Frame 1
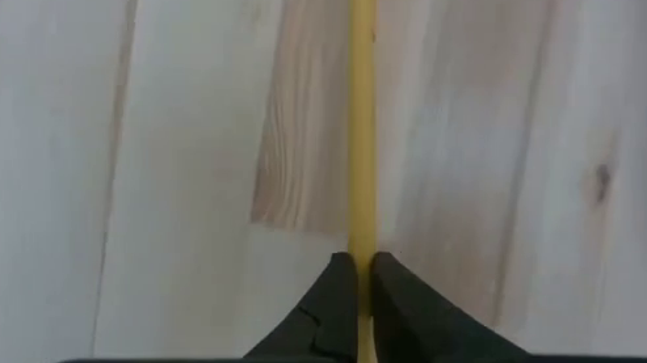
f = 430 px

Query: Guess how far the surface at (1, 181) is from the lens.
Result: 13 cm
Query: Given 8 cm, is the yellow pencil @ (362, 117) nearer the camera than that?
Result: no
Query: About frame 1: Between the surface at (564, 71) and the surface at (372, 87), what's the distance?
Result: 6 cm
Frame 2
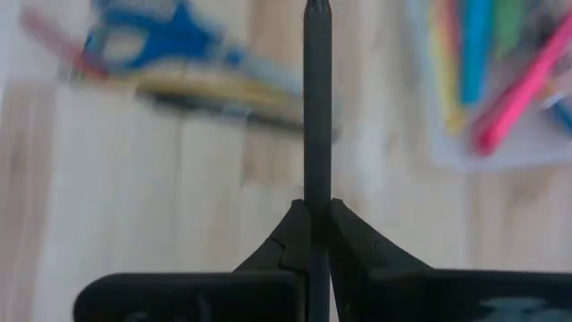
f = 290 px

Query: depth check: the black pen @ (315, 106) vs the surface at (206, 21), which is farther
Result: the surface at (206, 21)
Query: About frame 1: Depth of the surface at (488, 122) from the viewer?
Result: 13 cm
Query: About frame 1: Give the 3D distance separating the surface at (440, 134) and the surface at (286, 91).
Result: 5 cm
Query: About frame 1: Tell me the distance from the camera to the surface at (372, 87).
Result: 13 cm
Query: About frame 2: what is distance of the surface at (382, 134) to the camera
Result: 20 cm
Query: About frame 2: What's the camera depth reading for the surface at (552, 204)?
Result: 19 cm
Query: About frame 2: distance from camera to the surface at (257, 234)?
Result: 20 cm
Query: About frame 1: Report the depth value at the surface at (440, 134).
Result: 13 cm
